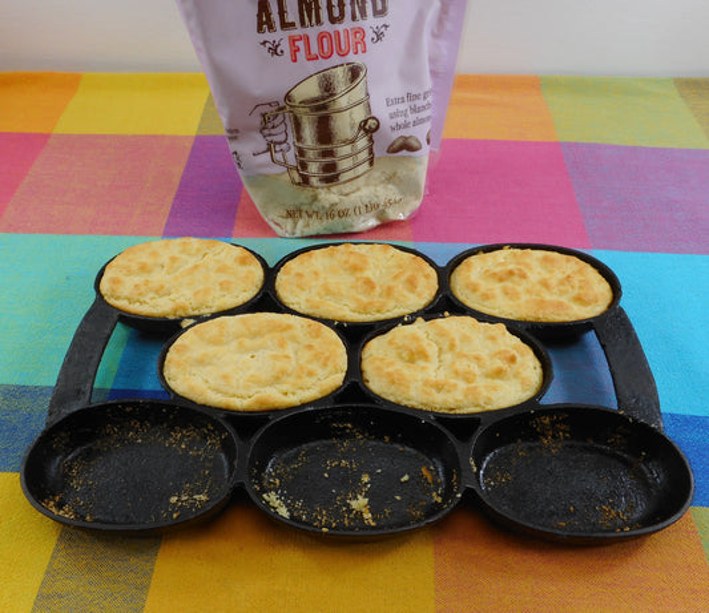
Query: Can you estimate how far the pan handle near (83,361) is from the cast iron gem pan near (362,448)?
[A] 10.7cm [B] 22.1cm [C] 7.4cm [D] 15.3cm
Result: [D] 15.3cm
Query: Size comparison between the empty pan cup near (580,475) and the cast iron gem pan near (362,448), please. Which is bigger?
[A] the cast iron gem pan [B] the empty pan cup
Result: [A] the cast iron gem pan
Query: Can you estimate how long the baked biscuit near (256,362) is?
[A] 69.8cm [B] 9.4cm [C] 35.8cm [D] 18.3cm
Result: [B] 9.4cm
